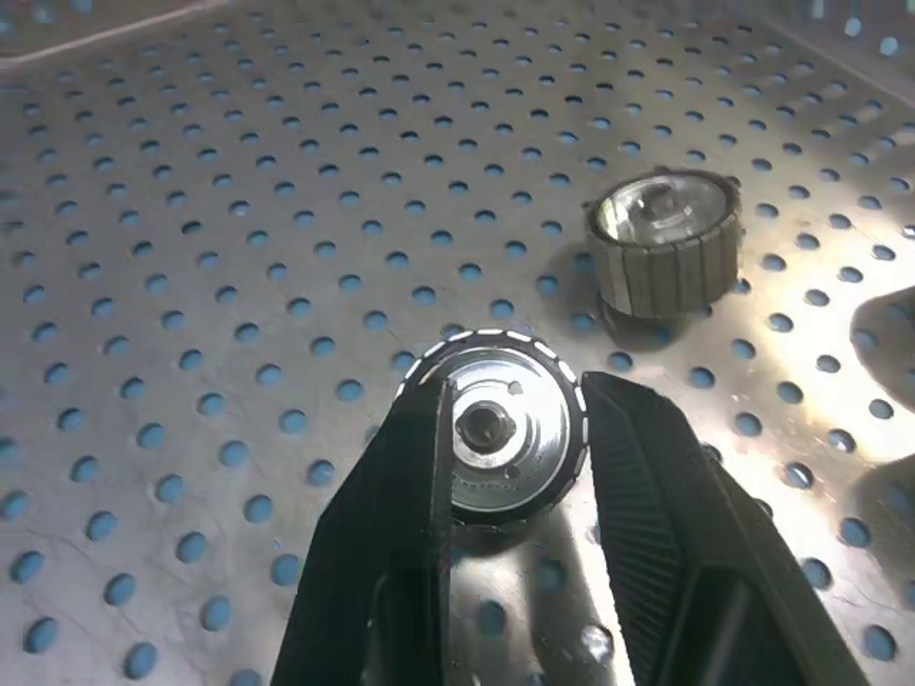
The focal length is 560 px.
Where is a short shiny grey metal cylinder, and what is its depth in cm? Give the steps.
Pixel: (665, 227)
Edges: (591, 244), (738, 244)
Size in the image = 738 - 591 = 147 px
True size ≈ 3.6 cm
Depth = focal length * true size / size in the image = 560 * 3.6 / 147 = 13.7 cm
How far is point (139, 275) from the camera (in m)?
0.174
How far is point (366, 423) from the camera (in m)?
0.144
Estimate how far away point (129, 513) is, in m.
0.132
